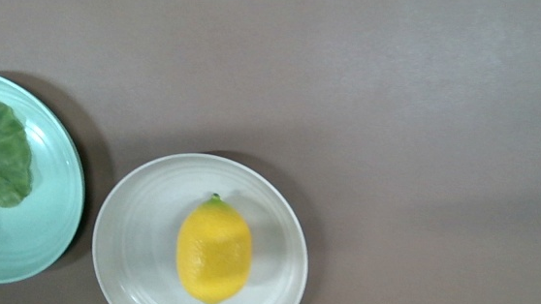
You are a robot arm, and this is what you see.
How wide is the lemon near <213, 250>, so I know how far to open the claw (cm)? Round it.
7
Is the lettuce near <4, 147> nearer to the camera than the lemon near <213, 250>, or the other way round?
lemon
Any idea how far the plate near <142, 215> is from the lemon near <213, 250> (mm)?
102
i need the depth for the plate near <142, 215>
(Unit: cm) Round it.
35
